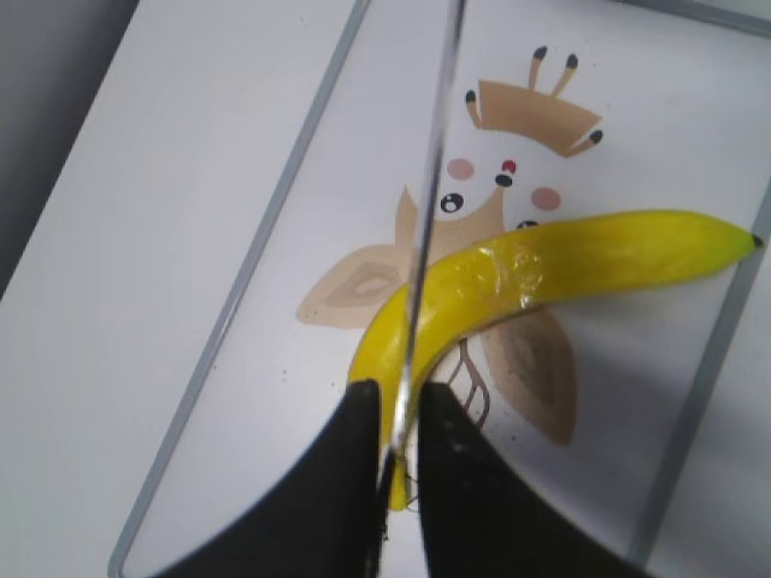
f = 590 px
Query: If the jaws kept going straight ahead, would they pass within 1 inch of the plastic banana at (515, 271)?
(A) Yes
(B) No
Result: B
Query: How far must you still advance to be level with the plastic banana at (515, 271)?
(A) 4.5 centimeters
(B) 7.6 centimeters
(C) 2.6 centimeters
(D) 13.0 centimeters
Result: D
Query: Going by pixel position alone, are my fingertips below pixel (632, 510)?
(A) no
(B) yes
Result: A
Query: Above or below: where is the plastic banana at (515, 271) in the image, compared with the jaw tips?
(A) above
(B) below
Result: A
